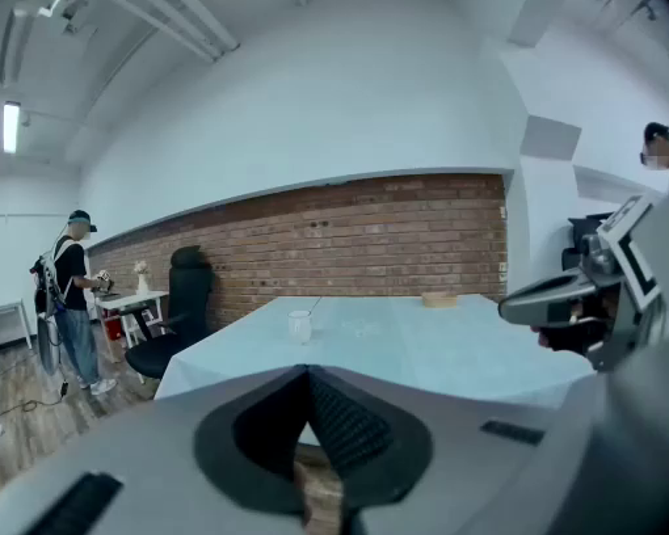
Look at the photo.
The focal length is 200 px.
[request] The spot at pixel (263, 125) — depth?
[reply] Somewhere near 100.7 centimetres.
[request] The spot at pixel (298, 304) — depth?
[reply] Somewhere near 103.4 centimetres.
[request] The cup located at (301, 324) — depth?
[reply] Somewhere near 59.1 centimetres.
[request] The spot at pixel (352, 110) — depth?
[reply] Somewhere near 90.9 centimetres.
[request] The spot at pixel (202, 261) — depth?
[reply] Somewhere near 124.8 centimetres.
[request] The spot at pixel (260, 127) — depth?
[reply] Somewhere near 101.1 centimetres.
